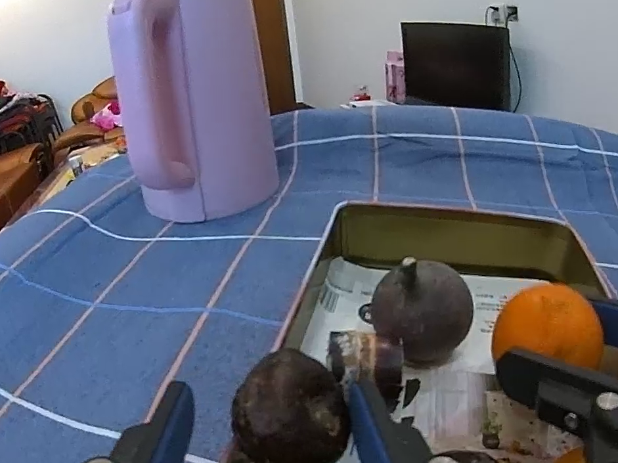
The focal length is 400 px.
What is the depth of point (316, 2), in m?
2.891
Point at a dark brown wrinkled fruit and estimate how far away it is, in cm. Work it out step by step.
Location: (289, 419)
Edge pixels: (242, 382), (344, 450)
Span in the image = √((344 - 242)² + (450 - 382)²) = 123 px
Actual span ≈ 3.4 cm
Distance from the camera = focal length × actual span / span in the image = 400 × 3.4 / 123 = 11.1 cm
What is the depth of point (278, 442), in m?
0.099
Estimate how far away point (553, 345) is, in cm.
10.5
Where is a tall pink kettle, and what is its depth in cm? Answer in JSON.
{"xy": [184, 40], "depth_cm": 25.7}
